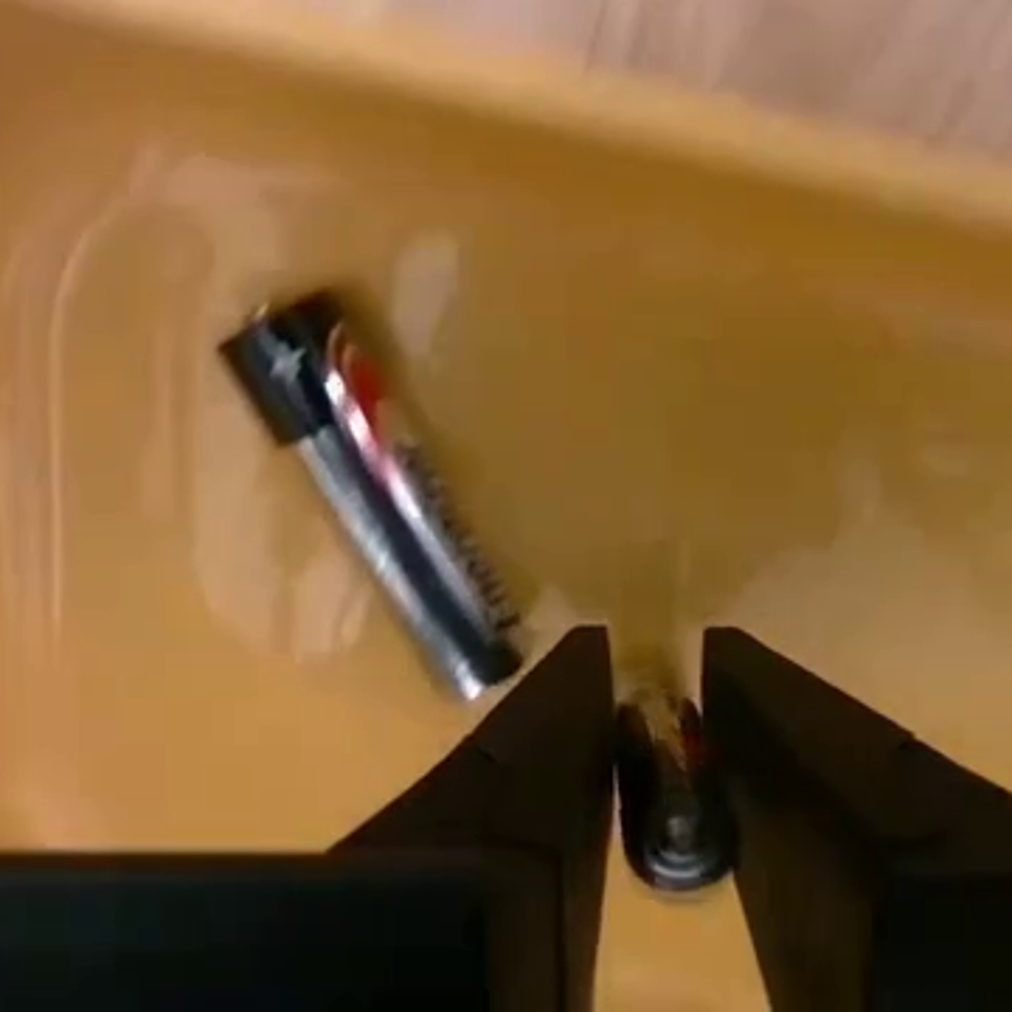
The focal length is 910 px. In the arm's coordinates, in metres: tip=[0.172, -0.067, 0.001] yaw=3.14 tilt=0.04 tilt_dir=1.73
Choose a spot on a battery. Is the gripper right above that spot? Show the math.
Battery: at (667, 796)
Spot straight below the gripper: (656, 674)
Offset right in the image: about -0.001 m
Offset up in the image: about 0.000 m
Image right, in the arm's axes = (cos(yaw), sin(yaw)) = (cos(3.14), sin(3.14)) = (-1.000, 0.002)
Image up, in the arm's axes = (-sin(yaw), cos(yaw)) = (-0.002, -1.000)
Move = offset right * image right + offset up * image up = -0.001 * (-1.000, 0.002) + 0.000 * (-0.002, -1.000) = (0.001, 0.000) m
Target = tip + move = (0.172, -0.067) + (0.001, 0.000) = (0.173, -0.067) m
Distance to move = sqrt(0.001^2 + 0.000^2) = 0.001 m
Lined up (within 0.02 m)? 0.001 < 0.02, so yes
